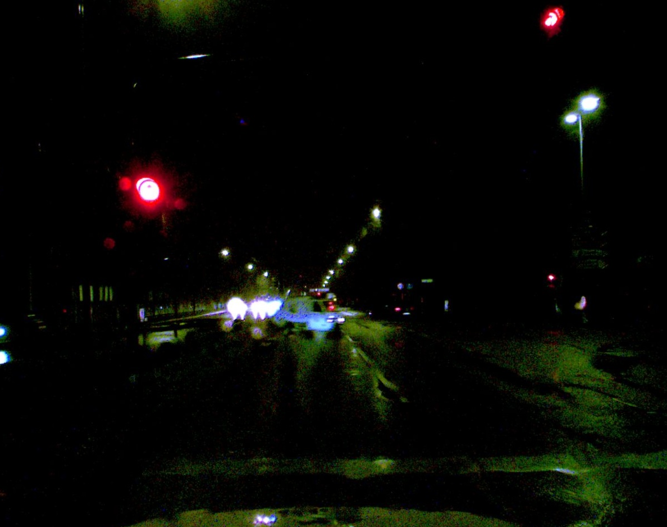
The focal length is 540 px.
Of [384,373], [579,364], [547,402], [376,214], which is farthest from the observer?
[376,214]

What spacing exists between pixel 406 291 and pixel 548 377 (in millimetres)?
42680

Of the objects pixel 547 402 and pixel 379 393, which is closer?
pixel 547 402

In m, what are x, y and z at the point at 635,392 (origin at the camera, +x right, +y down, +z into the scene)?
(4.84, 2.06, 8.84)

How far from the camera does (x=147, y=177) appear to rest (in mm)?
8879

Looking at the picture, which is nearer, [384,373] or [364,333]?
[384,373]

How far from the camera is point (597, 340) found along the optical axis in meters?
18.1

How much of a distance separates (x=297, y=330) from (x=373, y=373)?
12.8 m

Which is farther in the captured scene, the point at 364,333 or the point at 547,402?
the point at 364,333

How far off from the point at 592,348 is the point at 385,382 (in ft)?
28.9

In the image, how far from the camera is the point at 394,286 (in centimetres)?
5322

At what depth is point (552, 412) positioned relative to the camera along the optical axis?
7410mm

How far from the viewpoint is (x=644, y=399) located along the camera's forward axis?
26.6 ft

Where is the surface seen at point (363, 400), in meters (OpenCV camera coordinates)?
(0.48, 2.13, 8.49)

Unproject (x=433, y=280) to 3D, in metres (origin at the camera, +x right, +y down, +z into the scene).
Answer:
(8.41, 1.42, 46.38)

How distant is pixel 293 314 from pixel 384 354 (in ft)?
28.7

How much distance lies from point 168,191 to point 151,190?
299mm

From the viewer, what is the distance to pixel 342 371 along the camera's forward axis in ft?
38.7

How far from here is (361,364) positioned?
1292cm

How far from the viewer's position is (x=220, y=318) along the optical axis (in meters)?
19.0

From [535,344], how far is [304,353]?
32.0ft

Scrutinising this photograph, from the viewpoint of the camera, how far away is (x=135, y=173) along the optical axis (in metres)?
8.99

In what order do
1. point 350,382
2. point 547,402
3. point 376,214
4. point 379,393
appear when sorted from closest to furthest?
point 547,402 < point 379,393 < point 350,382 < point 376,214
